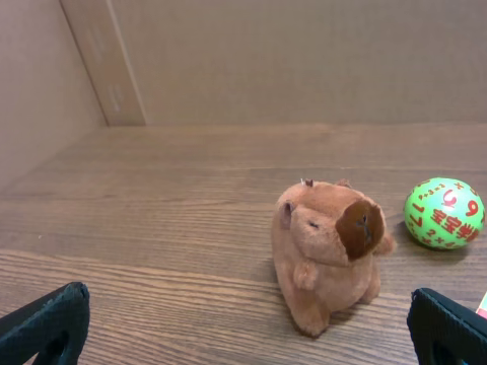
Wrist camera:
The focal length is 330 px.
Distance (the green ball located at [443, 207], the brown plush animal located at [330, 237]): 5.2 inches.
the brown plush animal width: 3.4 inches.
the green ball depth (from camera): 11.0 inches.
